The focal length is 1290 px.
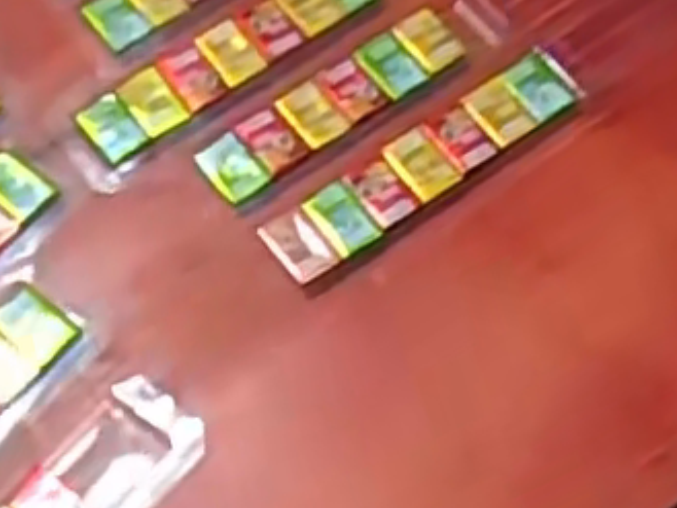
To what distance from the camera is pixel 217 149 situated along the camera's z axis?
444 mm

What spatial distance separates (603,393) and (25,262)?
194mm

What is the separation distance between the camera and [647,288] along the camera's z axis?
42.4 cm

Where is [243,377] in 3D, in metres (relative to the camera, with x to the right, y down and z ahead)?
(-0.030, 0.040, 0.414)

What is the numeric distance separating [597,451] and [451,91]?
5.34 inches

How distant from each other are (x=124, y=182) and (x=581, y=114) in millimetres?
161

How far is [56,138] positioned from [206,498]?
0.14 m

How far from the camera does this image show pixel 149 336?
42.2 cm

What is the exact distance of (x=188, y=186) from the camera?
443mm

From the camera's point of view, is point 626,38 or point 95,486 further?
point 626,38

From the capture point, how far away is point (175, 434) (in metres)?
0.40

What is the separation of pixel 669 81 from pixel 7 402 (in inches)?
9.98

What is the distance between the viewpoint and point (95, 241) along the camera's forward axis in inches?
17.07

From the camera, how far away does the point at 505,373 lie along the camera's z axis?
41.4 cm

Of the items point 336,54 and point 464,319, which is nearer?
point 464,319

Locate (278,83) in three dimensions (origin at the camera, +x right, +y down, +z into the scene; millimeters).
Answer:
(-21, -61, 460)

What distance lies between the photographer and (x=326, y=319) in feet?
1.39

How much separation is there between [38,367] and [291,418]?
8.4cm

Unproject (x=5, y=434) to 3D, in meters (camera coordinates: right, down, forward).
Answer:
(-0.104, 0.057, 0.403)

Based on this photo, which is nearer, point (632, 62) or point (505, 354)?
point (505, 354)

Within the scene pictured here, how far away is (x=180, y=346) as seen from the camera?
0.42m
